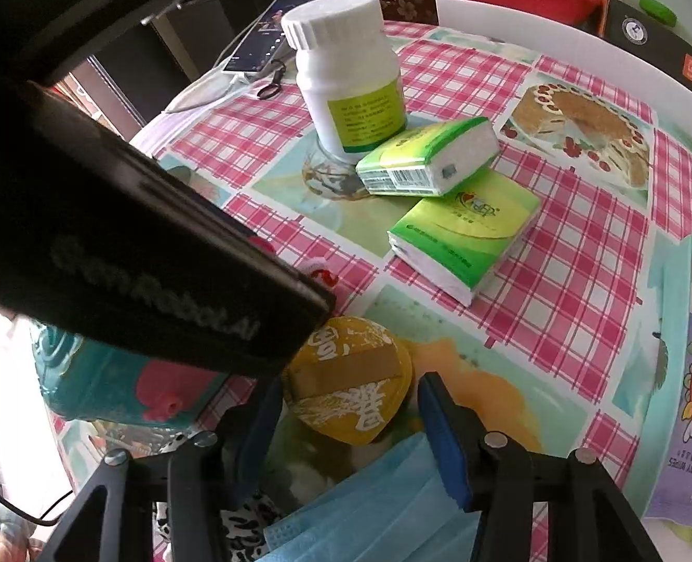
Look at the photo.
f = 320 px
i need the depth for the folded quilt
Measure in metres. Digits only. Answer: folded quilt not found
What is the direct line distance between point x=314, y=212 and point x=549, y=338? Measure in metres. Digits only. Answer: 0.141
Tell me the distance from the viewpoint to point x=307, y=366. Measure in metres. Digits only. Answer: 0.120
